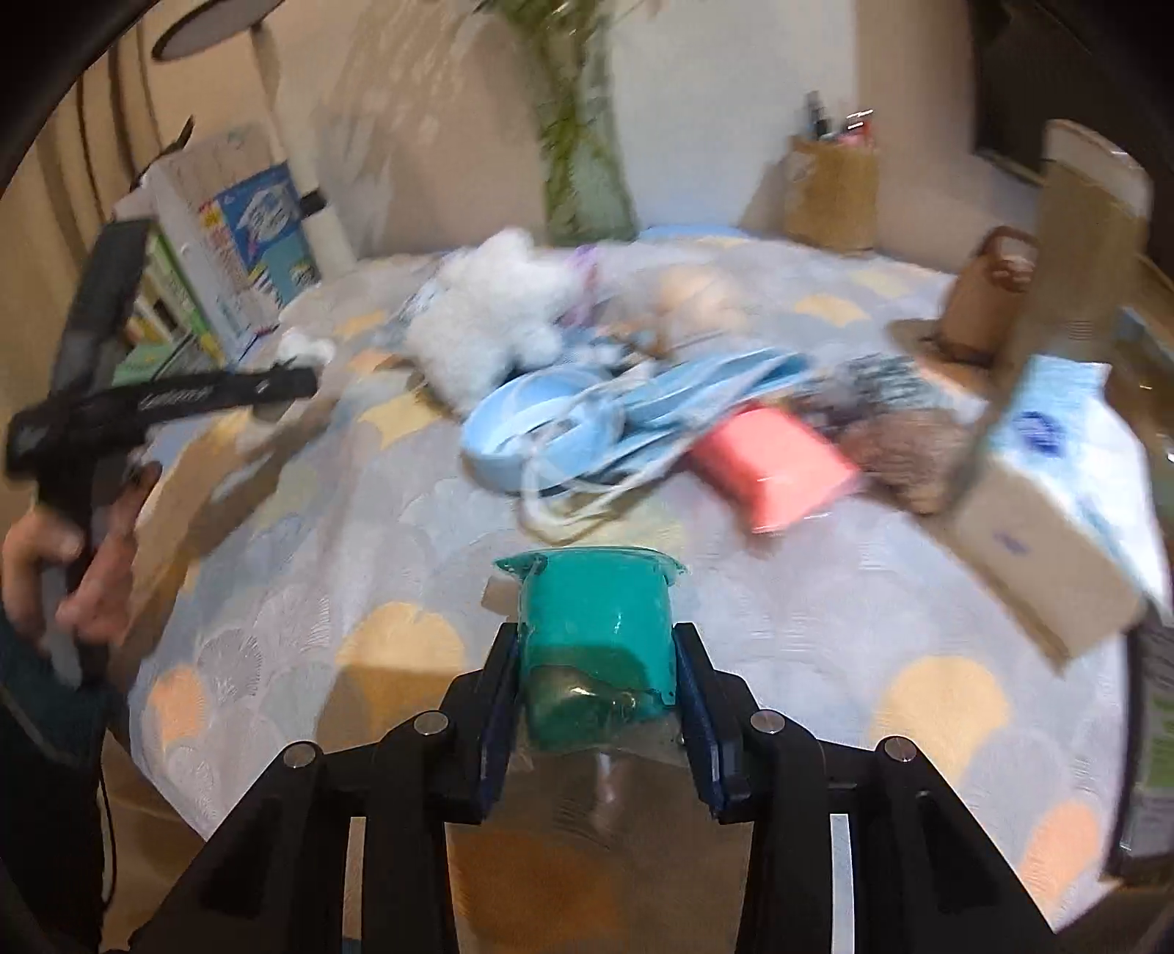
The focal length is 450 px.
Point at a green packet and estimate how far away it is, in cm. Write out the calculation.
Location: (595, 632)
Endpoints: (520, 657), (671, 630)
Span in the image = sqrt((671 - 520)^2 + (657 - 630)^2) = 153 px
Actual span: about 3.7 cm
Depth = focal length * actual span / span in the image = 450 * 3.7 / 153 = 10.9 cm
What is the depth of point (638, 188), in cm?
39.0
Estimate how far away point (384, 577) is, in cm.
17.1
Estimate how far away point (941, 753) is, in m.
0.098
